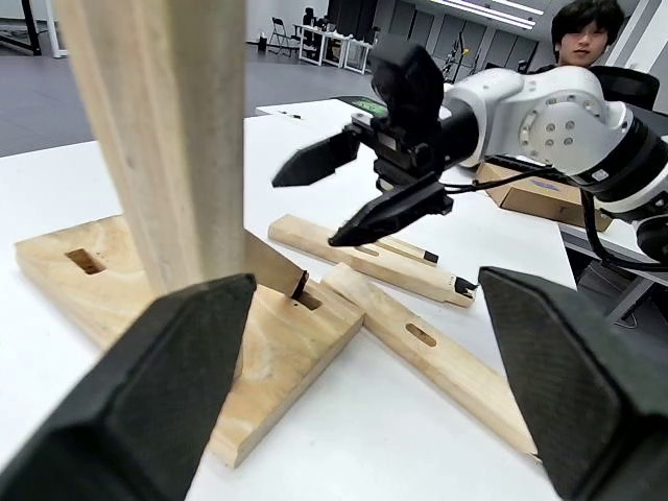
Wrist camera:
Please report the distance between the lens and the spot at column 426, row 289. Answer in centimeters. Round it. 34 cm
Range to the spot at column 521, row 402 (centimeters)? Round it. 8 cm
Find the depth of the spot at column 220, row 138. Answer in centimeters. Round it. 9 cm
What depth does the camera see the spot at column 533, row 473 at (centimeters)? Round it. 22 cm
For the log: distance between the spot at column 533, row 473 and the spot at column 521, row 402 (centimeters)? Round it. 20 cm
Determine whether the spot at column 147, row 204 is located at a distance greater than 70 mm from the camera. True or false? true
